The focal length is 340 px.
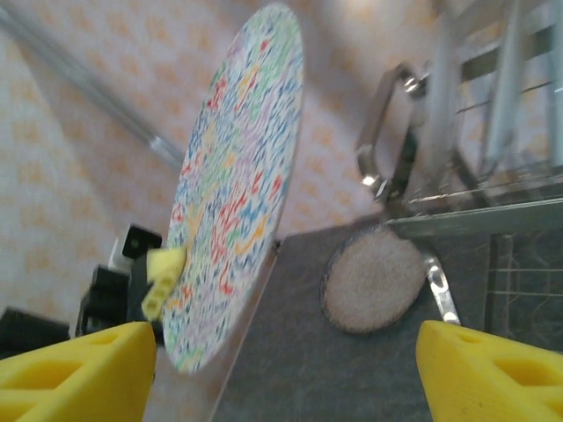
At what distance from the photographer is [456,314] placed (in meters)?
0.439

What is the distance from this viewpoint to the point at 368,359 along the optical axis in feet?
2.166

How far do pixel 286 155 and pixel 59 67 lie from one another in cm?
88.0

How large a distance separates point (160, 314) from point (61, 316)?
0.576 m

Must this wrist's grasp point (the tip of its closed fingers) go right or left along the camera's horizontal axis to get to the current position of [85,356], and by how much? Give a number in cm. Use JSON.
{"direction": "left", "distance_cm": 4.2}

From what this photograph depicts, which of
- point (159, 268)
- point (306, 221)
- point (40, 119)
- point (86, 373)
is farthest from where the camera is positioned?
point (306, 221)

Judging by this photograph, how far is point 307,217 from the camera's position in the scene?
3.316ft

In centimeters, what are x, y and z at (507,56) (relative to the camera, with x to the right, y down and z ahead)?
(15.8, -10.8, 24.2)

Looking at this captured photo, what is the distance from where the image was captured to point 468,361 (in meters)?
0.069

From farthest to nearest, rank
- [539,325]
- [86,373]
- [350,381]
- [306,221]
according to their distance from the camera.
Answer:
[306,221]
[350,381]
[539,325]
[86,373]

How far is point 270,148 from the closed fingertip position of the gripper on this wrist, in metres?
0.112

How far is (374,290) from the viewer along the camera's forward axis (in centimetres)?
72.6

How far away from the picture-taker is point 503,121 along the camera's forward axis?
0.838ft

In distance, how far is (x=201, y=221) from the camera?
0.921 ft

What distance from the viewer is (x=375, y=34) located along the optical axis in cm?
53.8

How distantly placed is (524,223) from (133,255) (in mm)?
364

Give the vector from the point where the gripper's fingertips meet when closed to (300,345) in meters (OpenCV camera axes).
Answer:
(0.035, 0.283, 0.703)

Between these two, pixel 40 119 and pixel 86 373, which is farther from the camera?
pixel 40 119

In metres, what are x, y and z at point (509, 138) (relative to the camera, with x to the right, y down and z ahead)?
(0.173, -0.054, 0.262)

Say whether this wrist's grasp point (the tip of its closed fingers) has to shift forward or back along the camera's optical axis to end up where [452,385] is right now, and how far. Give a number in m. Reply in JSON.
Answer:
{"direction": "back", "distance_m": 0.018}

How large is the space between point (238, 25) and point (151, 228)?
544 mm

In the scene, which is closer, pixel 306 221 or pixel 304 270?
pixel 304 270

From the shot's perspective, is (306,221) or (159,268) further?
(306,221)

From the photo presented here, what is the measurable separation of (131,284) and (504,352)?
30.6 cm

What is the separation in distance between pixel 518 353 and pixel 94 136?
94.5 centimetres

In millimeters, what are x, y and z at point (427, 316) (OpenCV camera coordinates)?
(265, 202, 634)

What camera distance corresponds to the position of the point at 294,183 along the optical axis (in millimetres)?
907
